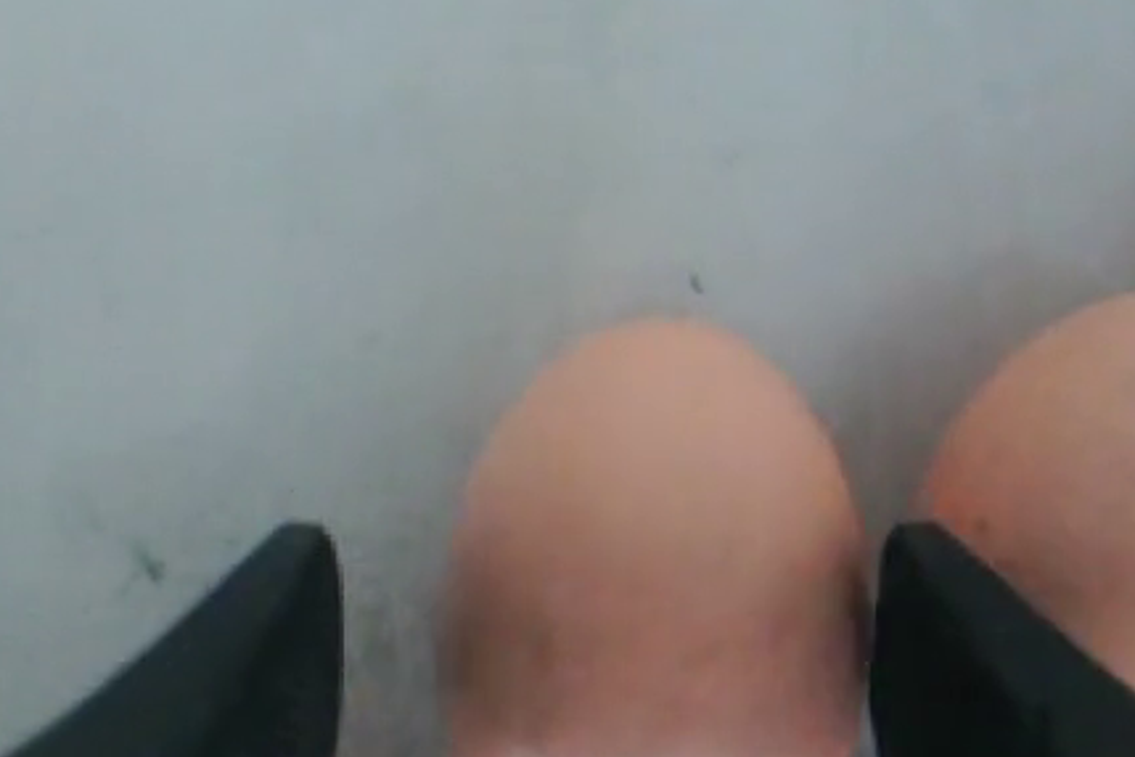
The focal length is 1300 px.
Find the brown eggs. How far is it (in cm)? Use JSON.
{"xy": [657, 615], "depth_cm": 11.1}
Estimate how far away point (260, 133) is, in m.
0.154
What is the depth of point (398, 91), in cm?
15.5
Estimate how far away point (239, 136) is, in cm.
15.4
